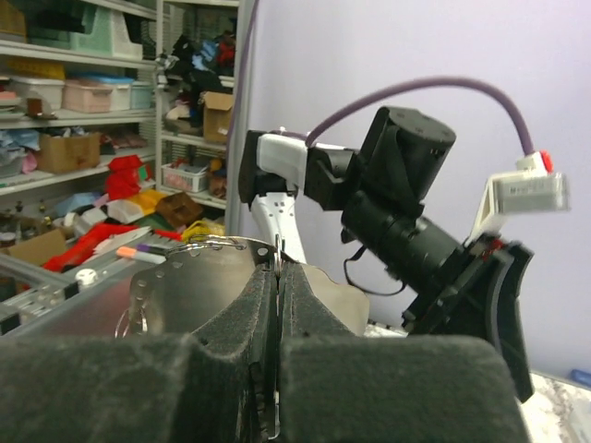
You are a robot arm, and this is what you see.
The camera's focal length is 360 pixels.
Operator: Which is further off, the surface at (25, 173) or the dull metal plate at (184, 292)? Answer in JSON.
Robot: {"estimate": "surface at (25, 173)"}
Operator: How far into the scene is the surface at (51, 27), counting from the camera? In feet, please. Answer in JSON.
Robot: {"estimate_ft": 6.3}
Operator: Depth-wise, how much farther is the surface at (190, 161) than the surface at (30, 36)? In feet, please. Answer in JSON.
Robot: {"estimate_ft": 2.9}
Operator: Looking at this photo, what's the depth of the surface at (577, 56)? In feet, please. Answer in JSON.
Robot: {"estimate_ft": 1.8}
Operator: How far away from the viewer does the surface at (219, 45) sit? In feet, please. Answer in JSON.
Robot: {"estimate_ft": 7.7}
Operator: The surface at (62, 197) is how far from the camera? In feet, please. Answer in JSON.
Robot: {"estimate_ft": 7.1}
